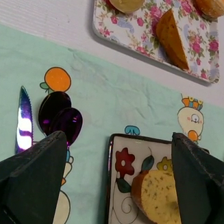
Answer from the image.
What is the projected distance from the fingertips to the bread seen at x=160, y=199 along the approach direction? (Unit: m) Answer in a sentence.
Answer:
The approach-axis offset between the TCP and the bread seen at x=160, y=199 is 0.057 m.
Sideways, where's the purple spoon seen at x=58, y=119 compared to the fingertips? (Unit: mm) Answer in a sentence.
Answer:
The left-right offset of the purple spoon seen at x=58, y=119 with respect to the end effector is 77 mm left.
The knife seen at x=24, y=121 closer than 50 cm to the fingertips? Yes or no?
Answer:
yes
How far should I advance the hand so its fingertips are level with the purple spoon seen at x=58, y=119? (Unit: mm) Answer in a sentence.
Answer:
Depth-wise, along the approach, the purple spoon seen at x=58, y=119 lies in front of the fingers by 110 mm.
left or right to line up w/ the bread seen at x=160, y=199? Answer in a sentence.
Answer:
To center on the bread seen at x=160, y=199, the arm must translate right.
